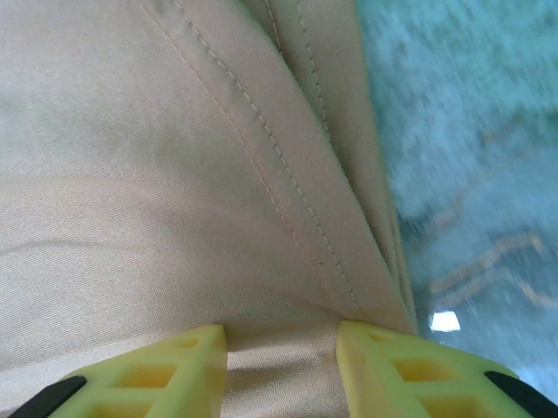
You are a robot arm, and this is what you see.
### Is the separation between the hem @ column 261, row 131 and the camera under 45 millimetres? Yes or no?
No.

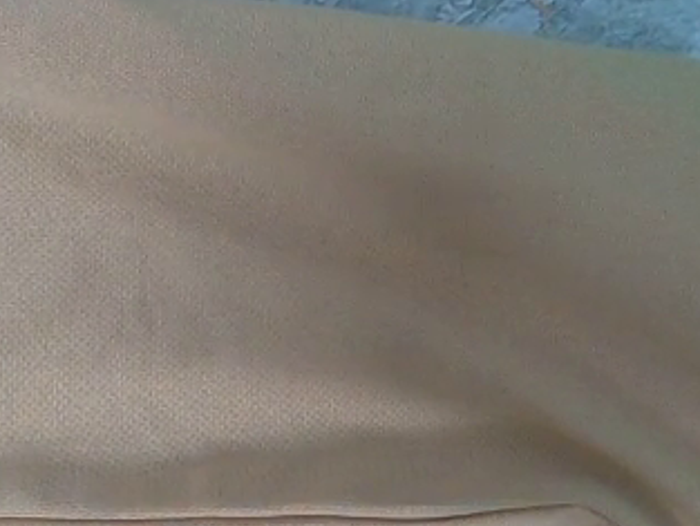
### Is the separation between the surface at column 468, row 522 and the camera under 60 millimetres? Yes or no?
No.

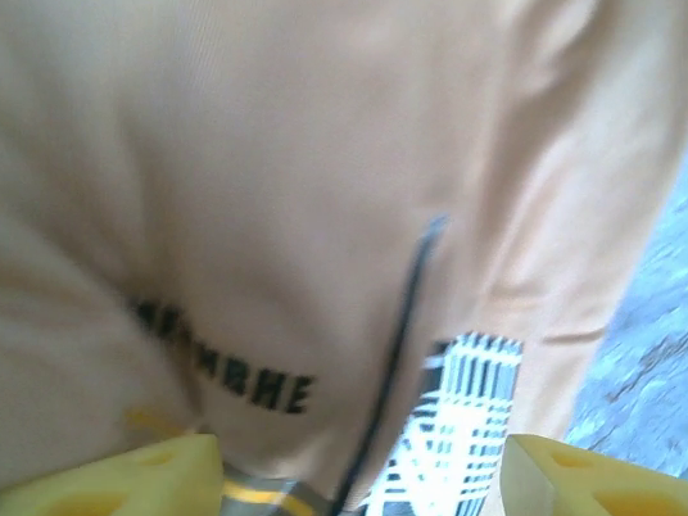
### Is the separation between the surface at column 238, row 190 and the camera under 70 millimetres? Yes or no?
No.

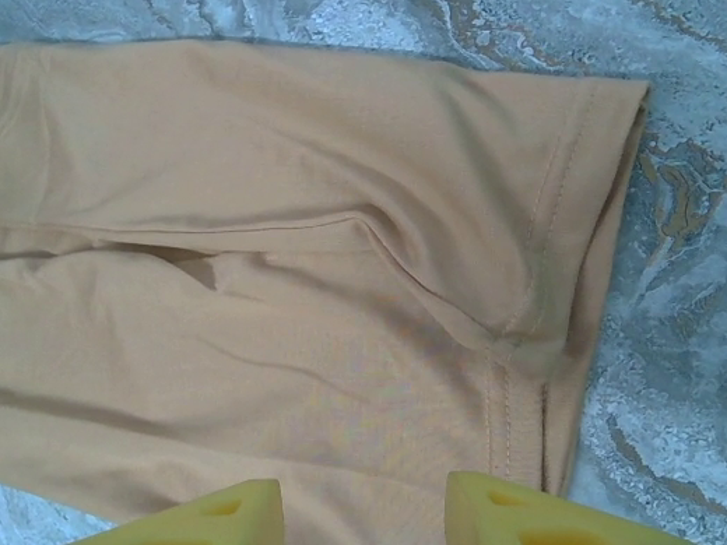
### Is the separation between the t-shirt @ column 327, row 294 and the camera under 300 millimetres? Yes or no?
Yes.

